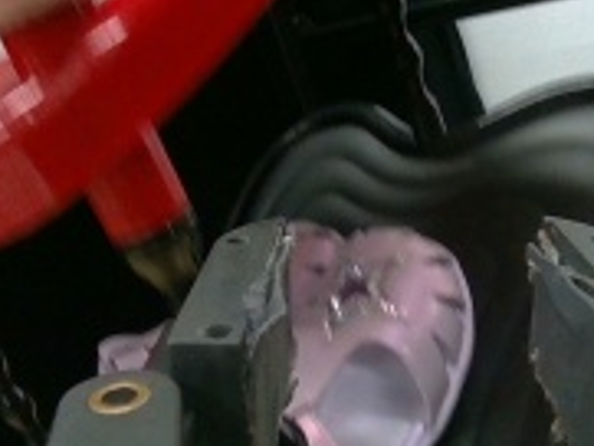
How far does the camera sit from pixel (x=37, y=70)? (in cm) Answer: The distance from the camera to pixel (x=37, y=70) is 11.6 centimeters.
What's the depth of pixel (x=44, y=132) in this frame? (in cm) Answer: Pixel (x=44, y=132) lies at roughly 11.7 centimeters from the camera.
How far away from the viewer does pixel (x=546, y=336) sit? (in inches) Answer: Relative to the camera, pixel (x=546, y=336) sits at a depth of 3.7 inches.
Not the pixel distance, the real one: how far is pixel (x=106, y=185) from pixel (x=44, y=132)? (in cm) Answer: The direct distance between pixel (x=106, y=185) and pixel (x=44, y=132) works out to 1.3 centimeters.
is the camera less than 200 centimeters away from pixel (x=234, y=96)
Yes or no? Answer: Yes.
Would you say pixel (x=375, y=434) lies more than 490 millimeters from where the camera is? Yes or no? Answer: No.
